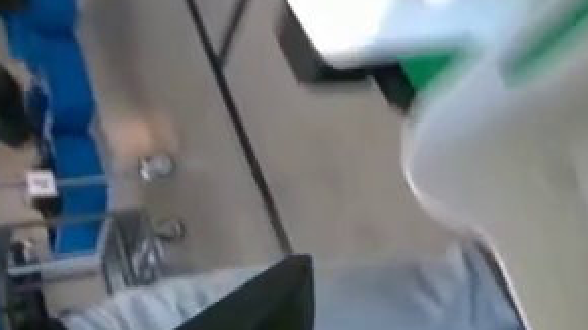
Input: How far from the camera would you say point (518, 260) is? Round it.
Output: Maybe 0.2 metres.
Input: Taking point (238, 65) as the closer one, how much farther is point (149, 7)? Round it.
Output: It's 0.7 metres farther away.
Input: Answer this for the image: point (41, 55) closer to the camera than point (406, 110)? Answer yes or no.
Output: no
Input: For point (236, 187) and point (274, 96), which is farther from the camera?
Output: I'd go with point (236, 187).
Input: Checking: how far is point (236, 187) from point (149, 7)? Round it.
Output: I get 1.1 metres.
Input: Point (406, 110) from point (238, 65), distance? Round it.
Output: ~2.0 metres
